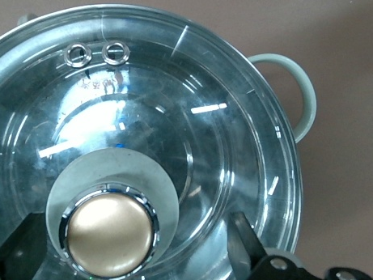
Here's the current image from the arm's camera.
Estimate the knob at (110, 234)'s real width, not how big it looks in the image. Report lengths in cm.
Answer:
3.8 cm
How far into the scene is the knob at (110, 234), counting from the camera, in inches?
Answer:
5.4 in
